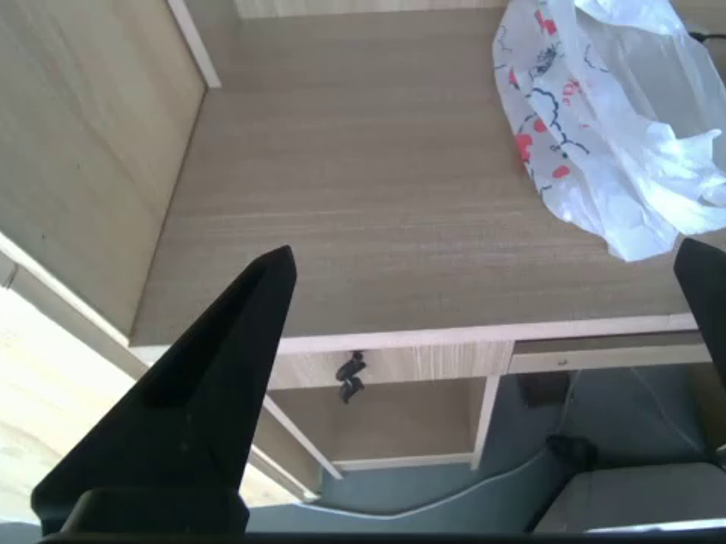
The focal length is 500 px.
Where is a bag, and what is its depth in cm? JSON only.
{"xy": [610, 83], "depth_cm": 39.0}
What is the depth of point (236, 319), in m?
0.098
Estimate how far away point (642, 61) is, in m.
0.547
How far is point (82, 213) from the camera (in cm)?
34.1
